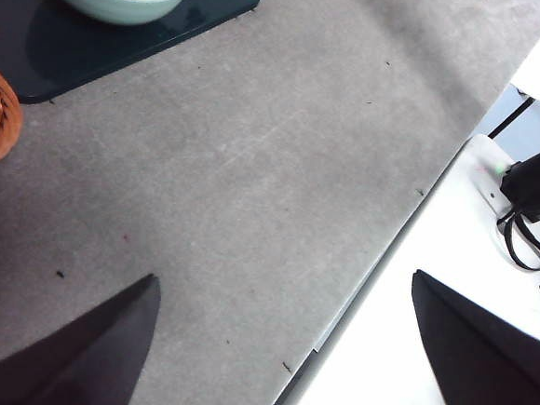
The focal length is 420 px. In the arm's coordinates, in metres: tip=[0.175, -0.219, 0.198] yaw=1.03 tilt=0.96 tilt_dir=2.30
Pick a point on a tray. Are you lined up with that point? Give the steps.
Tray: pixel (95, 47)
Going straight down, the gripper lands at: (178, 366)
Offset right in the picture ~ -0.096 m
Offset up in the picture ~ 0.220 m
Picture right, in the arm's axes = (cos(yaw), sin(yaw)) = (cos(1.03), sin(1.03)) = (0.515, 0.857)
Picture up, in the arm's axes = (-sin(yaw), cos(yaw)) = (-0.857, 0.515)
Move = offset right * picture right + offset up * picture up = -0.096 * (0.515, 0.857) + 0.220 * (-0.857, 0.515) = (-0.238, 0.031) m
Target = tip + move = (0.175, -0.219) + (-0.238, 0.031) = (-0.063, -0.188) m
Length of the move = sqrt((-0.238)**2 + 0.031**2) = 0.240 m
Lined up (within 0.02 m)? 0.240 >= 0.02, so no
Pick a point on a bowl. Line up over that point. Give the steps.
Bowl: pixel (123, 0)
Going straight down, the gripper lands at: (178, 366)
Offset right in the picture ~ -0.079 m
Offset up in the picture ~ 0.219 m
Picture right, in the arm's axes = (cos(yaw), sin(yaw)) = (cos(1.03), sin(1.03)) = (0.515, 0.857)
Picture up, in the arm's axes = (-sin(yaw), cos(yaw)) = (-0.857, 0.515)
Move = offset right * picture right + offset up * picture up = -0.079 * (0.515, 0.857) + 0.219 * (-0.857, 0.515) = (-0.228, 0.045) m
Target = tip + move = (0.175, -0.219) + (-0.228, 0.045) = (-0.053, -0.174) m
Length of the move = sqrt((-0.228)**2 + 0.045**2) = 0.232 m
Lined up to begin with (within 0.02 m)? 0.232 >= 0.02, so no
